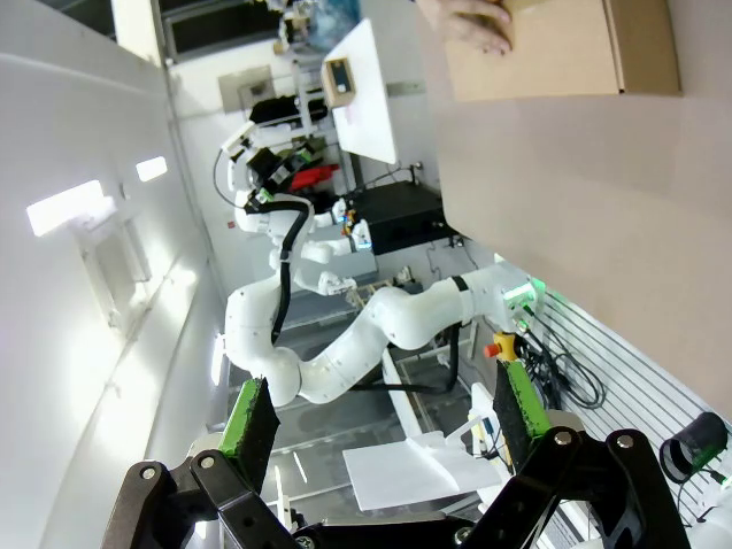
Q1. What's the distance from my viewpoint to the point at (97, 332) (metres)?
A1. 2.153 metres.

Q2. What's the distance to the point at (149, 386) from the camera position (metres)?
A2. 2.653 metres.

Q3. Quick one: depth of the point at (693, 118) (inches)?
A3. 12.3 inches.

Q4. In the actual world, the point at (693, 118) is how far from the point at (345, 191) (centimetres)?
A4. 566.2 centimetres.

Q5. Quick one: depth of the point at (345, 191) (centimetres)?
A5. 584.7 centimetres.

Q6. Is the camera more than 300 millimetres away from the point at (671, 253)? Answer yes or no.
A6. Yes.

